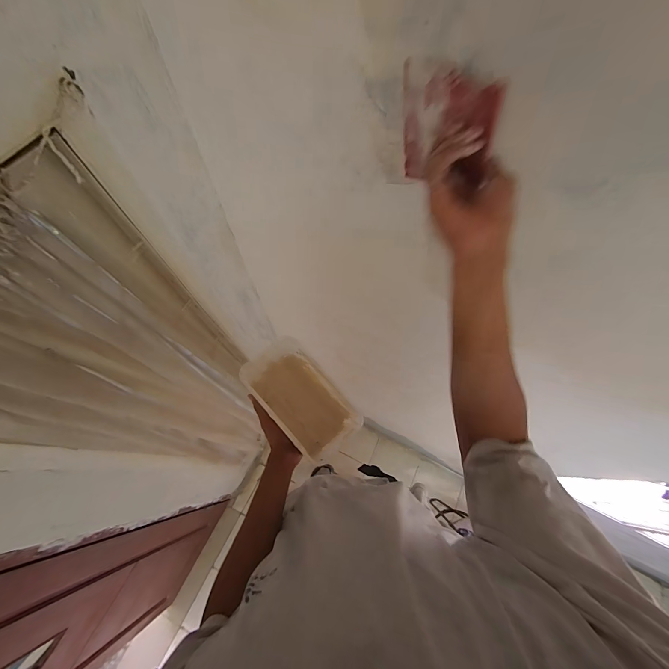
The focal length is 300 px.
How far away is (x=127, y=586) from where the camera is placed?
1.077 metres

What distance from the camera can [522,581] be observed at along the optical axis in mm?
234

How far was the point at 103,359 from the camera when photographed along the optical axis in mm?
510

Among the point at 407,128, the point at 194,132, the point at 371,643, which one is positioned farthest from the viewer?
the point at 194,132

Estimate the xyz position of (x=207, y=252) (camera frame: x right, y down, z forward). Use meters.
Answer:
(-0.290, -0.188, 0.695)

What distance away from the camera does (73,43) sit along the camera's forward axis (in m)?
0.345

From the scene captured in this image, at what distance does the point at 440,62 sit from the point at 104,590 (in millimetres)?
1512

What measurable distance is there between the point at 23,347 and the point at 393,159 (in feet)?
1.750

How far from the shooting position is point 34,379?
0.413 meters

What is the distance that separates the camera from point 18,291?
0.375 m

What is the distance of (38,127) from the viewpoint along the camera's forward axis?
34.8 cm

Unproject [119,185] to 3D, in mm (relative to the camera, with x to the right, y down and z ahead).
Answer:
(-328, -227, 465)

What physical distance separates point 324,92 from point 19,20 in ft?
1.018

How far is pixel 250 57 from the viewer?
0.381m

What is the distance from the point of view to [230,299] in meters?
0.868

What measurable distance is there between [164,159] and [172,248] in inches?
6.31

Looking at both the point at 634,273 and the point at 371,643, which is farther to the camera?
the point at 634,273

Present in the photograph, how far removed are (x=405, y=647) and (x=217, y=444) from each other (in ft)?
3.551

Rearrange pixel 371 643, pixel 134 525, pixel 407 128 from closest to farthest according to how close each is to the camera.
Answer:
pixel 371 643 < pixel 407 128 < pixel 134 525

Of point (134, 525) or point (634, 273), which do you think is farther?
point (134, 525)

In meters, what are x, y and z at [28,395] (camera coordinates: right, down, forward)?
(-0.418, 0.083, 0.416)

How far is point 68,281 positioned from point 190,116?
325 mm

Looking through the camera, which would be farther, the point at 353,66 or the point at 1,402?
the point at 1,402
